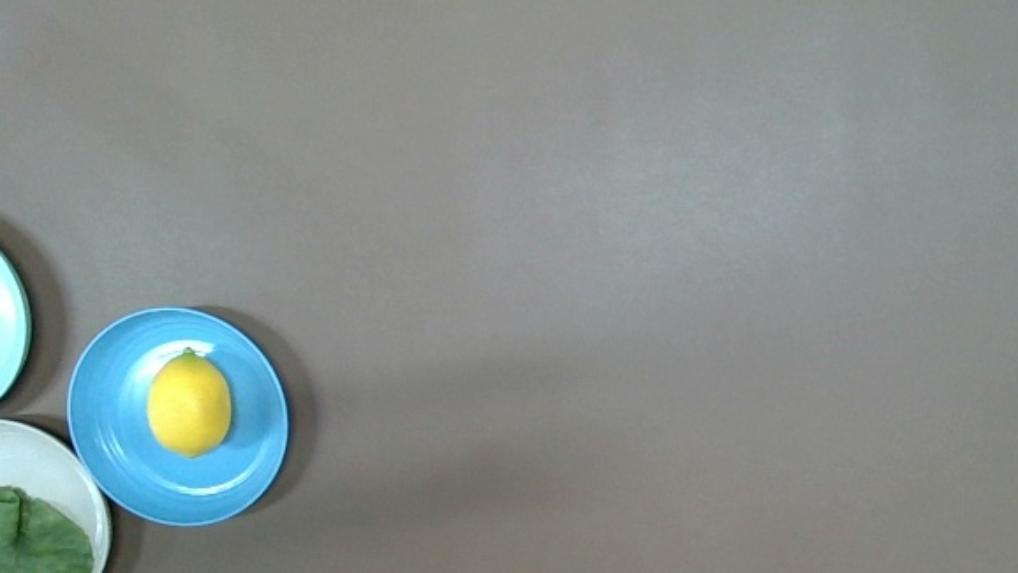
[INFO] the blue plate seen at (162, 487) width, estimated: 191 millimeters.
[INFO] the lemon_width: 76 millimeters.
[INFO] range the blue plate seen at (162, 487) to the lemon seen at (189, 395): 123 millimeters.
